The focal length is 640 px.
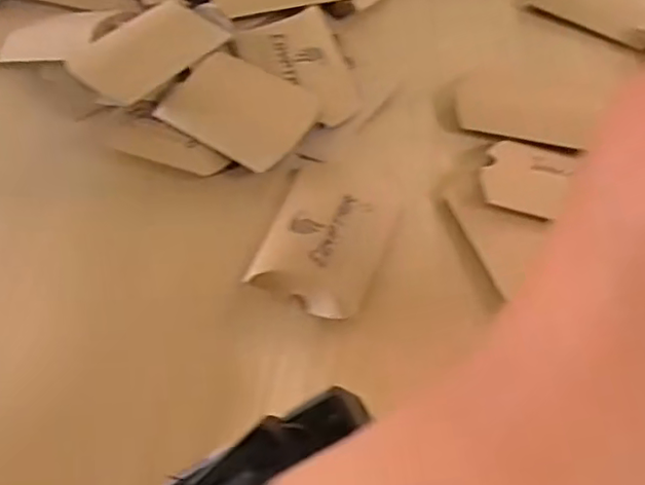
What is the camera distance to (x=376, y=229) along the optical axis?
12.53 inches

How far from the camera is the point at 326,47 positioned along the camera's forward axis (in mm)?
376

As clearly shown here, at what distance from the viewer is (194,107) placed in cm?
36.5

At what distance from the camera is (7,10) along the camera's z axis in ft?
1.503

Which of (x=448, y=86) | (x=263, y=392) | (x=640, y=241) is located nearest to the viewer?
(x=640, y=241)

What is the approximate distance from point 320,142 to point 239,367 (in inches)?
5.30

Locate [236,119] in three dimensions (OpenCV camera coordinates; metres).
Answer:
(-0.048, -0.069, 0.357)

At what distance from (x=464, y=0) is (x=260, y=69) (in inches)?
6.36

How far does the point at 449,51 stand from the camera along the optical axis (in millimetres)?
406

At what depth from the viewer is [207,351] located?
0.297 meters

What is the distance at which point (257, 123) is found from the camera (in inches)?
13.93

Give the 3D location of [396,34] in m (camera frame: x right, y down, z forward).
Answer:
(0.049, -0.136, 0.416)

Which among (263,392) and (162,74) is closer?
(263,392)

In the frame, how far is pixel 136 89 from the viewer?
14.28 inches

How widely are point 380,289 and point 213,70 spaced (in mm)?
170

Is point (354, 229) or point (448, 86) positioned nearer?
point (354, 229)

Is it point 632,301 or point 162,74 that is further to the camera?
point 162,74

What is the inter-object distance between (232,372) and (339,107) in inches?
6.33

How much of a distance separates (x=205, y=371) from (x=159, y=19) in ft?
0.711

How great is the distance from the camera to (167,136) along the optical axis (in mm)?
360

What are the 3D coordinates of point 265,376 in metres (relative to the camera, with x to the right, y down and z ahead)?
(-0.026, 0.060, 0.286)

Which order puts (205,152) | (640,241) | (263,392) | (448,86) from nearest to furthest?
1. (640,241)
2. (263,392)
3. (205,152)
4. (448,86)
